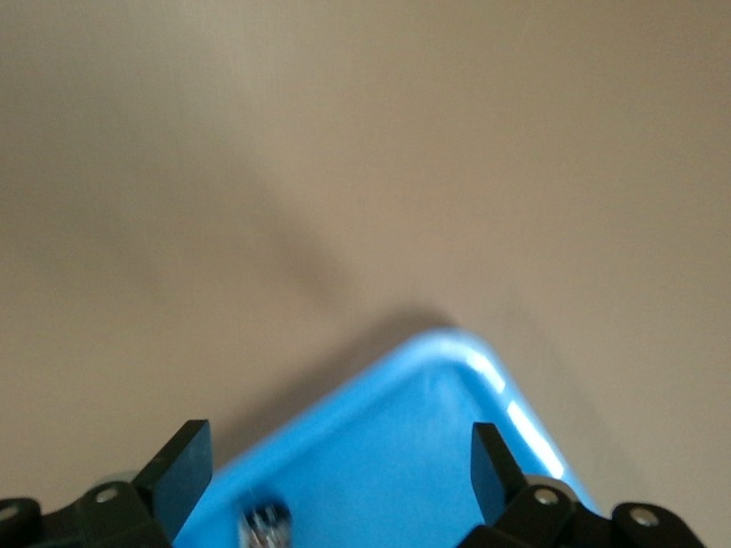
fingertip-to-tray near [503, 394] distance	11.9 centimeters
